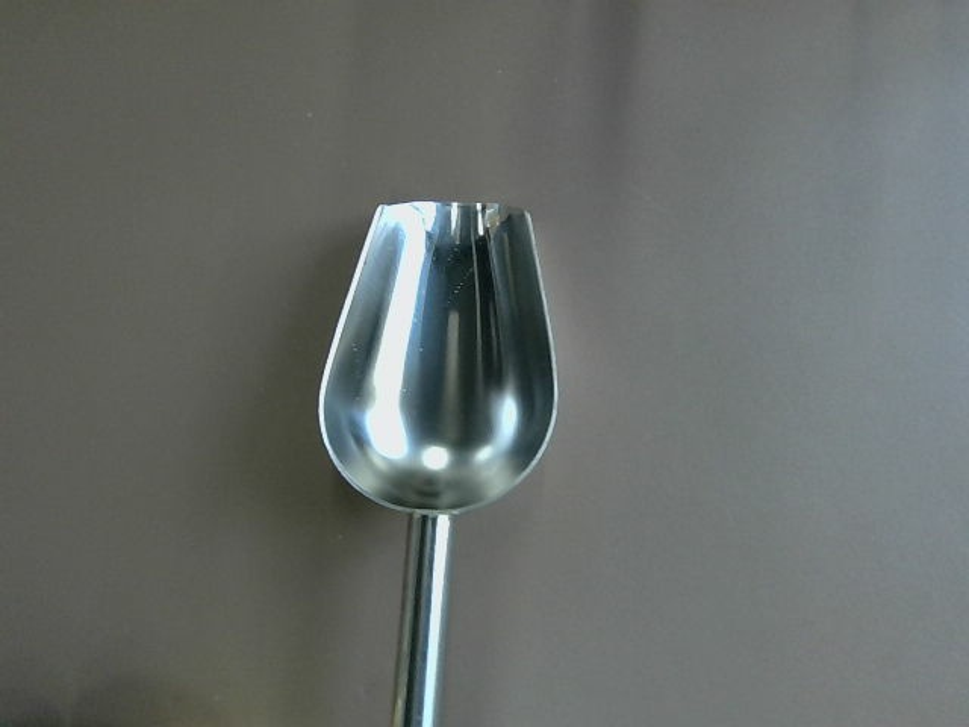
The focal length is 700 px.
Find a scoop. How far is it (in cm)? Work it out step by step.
Position in the image: (439, 393)
Edges: (335, 464), (533, 464)
Size in the image = 533 − 335 = 198 px
Actual size ≈ 7.6 cm
Depth = focal length × actual size / size in the image = 700 × 7.6 / 198 = 26.9 cm
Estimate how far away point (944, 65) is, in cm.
32.3
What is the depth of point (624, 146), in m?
0.329
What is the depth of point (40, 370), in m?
0.336
